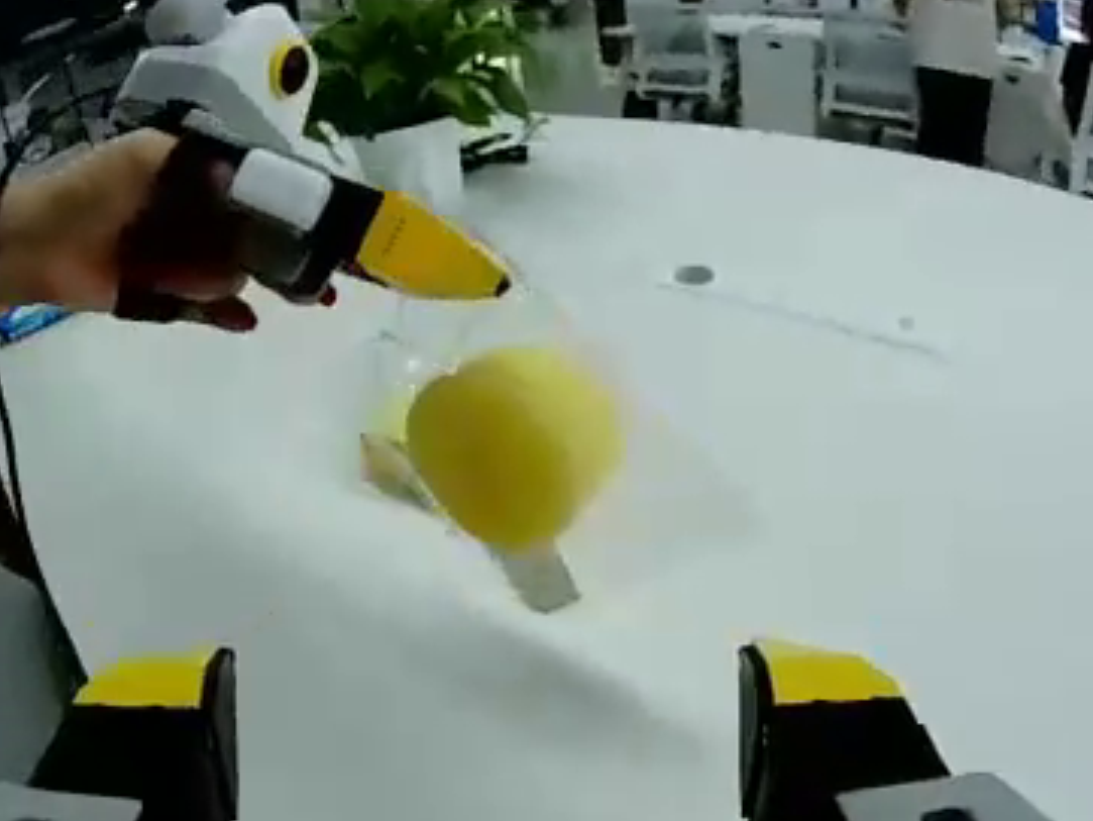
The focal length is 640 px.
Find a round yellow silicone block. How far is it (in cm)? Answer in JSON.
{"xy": [519, 431], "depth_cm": 22.7}
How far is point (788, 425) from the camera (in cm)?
40.6
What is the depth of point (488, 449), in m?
0.232
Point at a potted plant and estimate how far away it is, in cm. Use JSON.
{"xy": [416, 68], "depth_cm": 75.6}
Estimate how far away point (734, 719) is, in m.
0.250
